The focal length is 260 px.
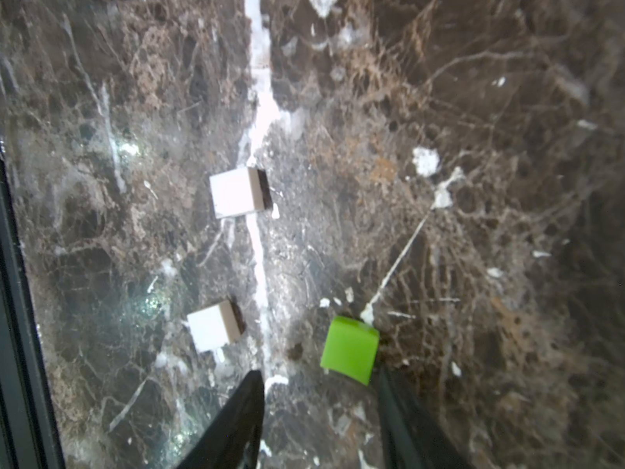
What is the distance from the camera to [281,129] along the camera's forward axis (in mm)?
101

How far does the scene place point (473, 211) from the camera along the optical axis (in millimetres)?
84

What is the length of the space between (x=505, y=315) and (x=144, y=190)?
0.154 metres

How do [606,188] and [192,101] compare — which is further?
[192,101]

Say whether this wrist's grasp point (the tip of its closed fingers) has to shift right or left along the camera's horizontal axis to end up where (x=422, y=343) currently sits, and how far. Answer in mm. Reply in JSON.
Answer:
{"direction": "right", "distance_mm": 35}

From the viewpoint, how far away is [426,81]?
3.32 inches

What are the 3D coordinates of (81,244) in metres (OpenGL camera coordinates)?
(-0.120, -0.005, -0.142)

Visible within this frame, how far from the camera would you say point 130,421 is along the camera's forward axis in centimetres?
14.5

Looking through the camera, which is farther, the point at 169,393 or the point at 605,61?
the point at 169,393

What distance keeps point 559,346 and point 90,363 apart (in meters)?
0.214

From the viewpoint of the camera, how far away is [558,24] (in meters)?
0.072

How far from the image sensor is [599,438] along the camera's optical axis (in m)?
0.079

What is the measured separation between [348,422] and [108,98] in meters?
0.171

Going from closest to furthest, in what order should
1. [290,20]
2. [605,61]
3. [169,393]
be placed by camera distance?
[605,61]
[290,20]
[169,393]

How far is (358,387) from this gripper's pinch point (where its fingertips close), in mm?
16

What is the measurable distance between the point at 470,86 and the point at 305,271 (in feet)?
0.267

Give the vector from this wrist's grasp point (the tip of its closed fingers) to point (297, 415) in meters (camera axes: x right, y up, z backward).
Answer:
(-0.011, -0.021, -0.017)

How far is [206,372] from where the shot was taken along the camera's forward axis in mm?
125

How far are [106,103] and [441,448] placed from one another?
176 mm

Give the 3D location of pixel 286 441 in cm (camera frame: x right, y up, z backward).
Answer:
(-1.1, -8.4, -11.5)

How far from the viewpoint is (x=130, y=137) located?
12.5cm

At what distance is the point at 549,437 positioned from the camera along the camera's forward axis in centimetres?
8.3

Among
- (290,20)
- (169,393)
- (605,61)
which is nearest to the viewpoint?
(605,61)

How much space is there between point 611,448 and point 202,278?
15.5cm

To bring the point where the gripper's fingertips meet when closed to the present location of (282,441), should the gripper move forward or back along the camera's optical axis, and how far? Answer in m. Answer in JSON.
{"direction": "forward", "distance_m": 0.020}

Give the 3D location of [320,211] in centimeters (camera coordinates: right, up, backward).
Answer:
(0.3, 0.8, -10.0)

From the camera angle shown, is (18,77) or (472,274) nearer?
(472,274)
